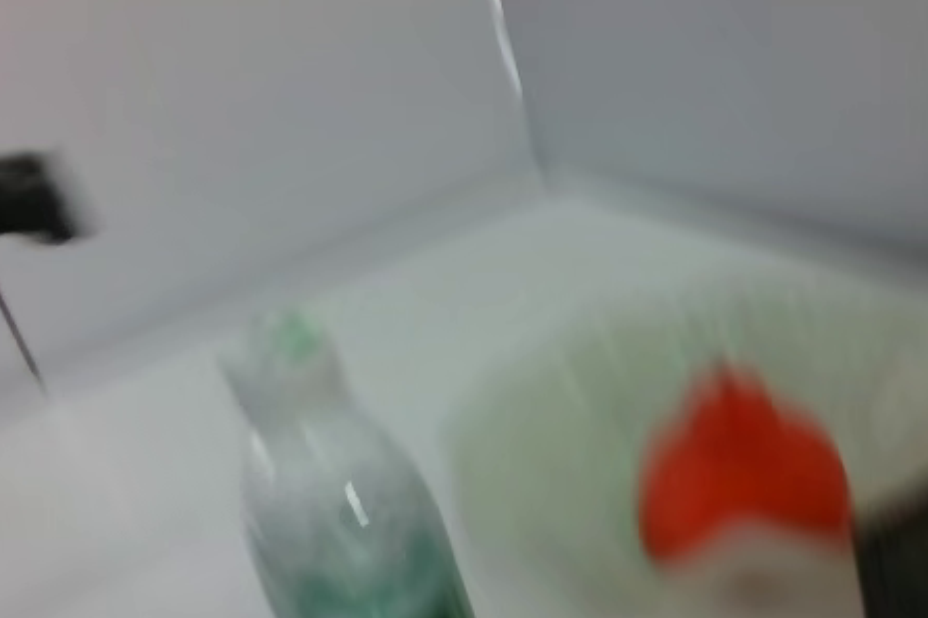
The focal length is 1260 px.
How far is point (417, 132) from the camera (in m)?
0.95
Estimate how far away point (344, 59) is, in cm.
90.1
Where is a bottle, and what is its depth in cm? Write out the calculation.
Position in the image: (346, 529)
Edges: (268, 603), (446, 531)
Size in the image = √((446 − 268)² + (603 − 531)²) = 192 px
True size ≈ 5.9 cm
Depth = focal length × true size ÷ size in the image = 1260 × 5.9 ÷ 192 = 38.7 cm
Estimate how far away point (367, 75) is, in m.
0.91
